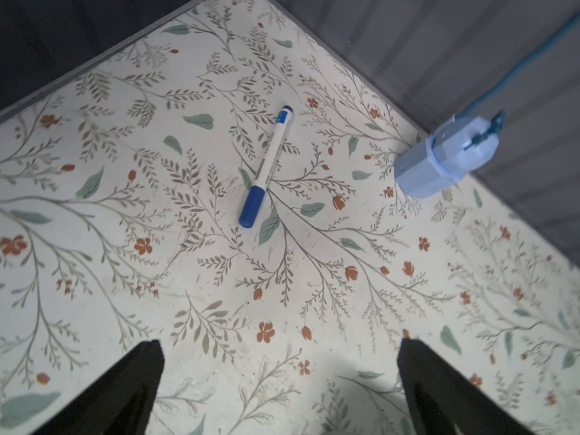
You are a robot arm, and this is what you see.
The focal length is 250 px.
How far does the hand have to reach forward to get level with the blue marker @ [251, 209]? approximately 15.3 centimetres
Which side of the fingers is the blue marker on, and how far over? left: 2.4 centimetres
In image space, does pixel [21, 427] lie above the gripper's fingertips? no
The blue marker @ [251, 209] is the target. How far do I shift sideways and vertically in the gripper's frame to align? left: 2.4 centimetres / down: 2.0 centimetres
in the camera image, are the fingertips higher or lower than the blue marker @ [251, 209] lower
